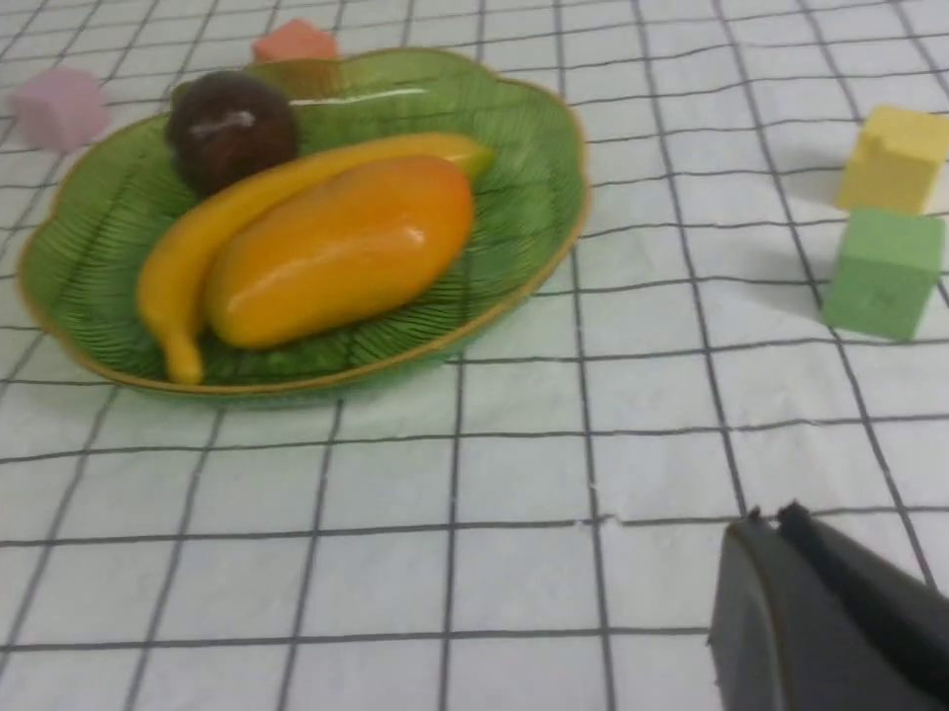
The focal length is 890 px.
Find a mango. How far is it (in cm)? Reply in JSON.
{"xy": [343, 253], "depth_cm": 34.4}
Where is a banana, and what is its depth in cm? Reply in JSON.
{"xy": [181, 258], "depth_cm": 36.7}
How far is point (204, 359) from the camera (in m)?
0.378
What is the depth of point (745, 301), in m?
0.362
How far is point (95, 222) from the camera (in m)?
0.433
